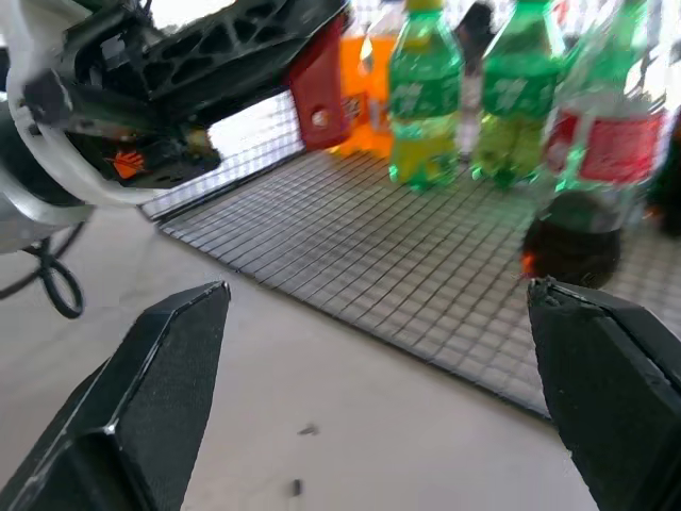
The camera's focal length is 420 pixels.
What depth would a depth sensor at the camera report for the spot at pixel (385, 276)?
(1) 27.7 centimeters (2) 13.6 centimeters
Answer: 1
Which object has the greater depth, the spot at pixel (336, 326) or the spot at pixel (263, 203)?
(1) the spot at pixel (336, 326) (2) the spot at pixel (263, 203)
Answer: 2
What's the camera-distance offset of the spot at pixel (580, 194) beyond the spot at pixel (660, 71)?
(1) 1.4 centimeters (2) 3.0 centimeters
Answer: 2
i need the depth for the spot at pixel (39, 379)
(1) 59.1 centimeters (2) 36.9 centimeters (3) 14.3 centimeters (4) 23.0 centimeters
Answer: 4
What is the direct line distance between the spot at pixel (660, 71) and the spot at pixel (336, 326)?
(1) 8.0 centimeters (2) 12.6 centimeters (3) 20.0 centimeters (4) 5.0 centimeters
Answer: 3
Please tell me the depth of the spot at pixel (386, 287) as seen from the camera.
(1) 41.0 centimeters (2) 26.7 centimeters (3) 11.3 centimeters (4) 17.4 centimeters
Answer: 2
